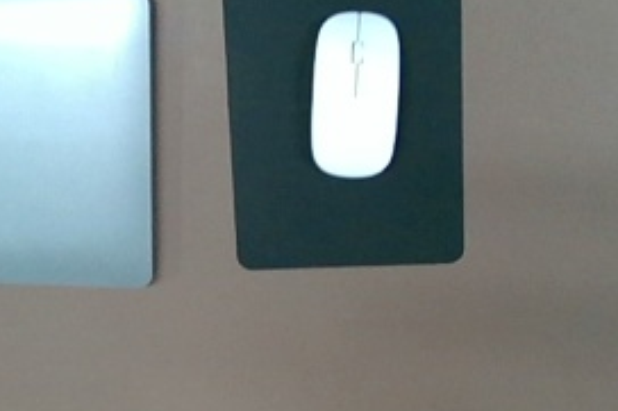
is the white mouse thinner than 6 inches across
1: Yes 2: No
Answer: 1
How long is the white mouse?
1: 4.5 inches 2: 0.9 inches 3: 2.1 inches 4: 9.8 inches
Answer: 1
